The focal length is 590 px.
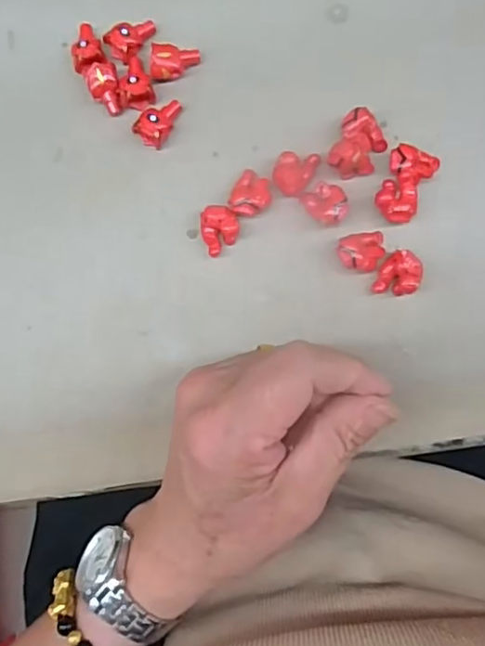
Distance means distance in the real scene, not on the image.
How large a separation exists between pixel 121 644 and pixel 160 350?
127 millimetres

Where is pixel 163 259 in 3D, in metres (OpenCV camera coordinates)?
(-0.039, -0.032, 0.289)

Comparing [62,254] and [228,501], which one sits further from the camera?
[62,254]

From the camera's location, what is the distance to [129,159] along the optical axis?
0.29 meters

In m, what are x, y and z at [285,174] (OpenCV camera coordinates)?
(0.020, -0.071, 0.277)

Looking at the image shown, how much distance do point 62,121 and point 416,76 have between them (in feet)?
0.59

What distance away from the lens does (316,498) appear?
0.753 feet

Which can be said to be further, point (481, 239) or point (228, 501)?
point (481, 239)

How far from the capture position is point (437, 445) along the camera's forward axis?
290mm

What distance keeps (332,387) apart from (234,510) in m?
0.06

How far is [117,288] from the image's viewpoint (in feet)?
0.95

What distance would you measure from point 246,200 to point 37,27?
15.1 cm

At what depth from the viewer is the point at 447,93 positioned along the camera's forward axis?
0.941 ft

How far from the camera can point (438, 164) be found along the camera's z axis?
280 mm

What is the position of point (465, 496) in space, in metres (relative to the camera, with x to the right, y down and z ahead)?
(0.133, 0.103, 0.368)

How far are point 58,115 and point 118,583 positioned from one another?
0.23m

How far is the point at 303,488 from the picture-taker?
0.746 ft

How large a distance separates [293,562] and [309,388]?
0.394 ft

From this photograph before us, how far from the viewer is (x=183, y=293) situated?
28.7 centimetres

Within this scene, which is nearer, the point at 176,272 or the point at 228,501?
the point at 228,501

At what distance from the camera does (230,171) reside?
290mm
